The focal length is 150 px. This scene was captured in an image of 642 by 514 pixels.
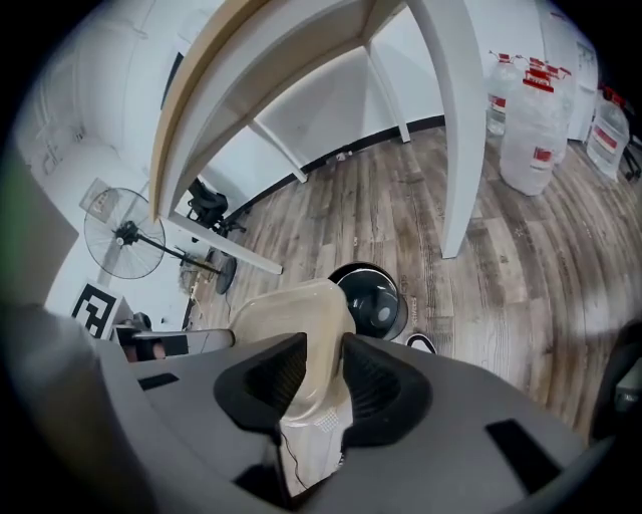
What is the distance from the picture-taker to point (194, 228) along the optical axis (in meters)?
0.571

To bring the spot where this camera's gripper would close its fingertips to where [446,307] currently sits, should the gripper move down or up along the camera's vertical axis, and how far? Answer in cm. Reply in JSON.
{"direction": "down", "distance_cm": 11.8}

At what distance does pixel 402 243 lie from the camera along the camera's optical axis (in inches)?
24.86

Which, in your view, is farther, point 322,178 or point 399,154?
point 322,178

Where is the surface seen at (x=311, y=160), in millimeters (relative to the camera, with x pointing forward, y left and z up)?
(1297, 112, 941)

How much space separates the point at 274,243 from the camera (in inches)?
47.47

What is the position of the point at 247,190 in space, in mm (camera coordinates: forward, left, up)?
(1743, 974, 887)

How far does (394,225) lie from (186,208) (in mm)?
2880

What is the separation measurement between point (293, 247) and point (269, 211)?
75.8 cm

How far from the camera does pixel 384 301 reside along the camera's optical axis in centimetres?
55.6

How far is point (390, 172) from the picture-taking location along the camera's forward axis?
0.842m

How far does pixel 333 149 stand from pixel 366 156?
320mm

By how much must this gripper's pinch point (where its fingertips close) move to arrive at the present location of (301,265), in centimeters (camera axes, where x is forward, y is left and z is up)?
(81.5, 12.6, 1.5)

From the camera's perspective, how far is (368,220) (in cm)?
78.6

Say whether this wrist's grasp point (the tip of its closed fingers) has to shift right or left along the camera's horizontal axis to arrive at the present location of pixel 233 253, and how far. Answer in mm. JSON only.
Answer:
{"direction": "left", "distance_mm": 472}

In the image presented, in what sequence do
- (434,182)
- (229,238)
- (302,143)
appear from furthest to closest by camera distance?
(229,238)
(302,143)
(434,182)

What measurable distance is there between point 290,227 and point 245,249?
46.2 centimetres

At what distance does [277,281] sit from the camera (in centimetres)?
98.7

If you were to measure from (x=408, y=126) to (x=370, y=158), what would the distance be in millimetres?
411

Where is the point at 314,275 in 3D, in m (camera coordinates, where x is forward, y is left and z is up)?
(0.833, 0.048, -0.089)

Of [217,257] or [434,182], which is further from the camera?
[217,257]

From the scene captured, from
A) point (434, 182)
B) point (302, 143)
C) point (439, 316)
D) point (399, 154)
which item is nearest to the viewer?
point (439, 316)

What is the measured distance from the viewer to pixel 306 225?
106.6 centimetres

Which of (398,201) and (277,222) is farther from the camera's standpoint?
(277,222)

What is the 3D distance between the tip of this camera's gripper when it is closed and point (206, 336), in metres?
0.112

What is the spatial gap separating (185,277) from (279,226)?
1.717 meters

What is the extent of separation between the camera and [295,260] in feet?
3.195
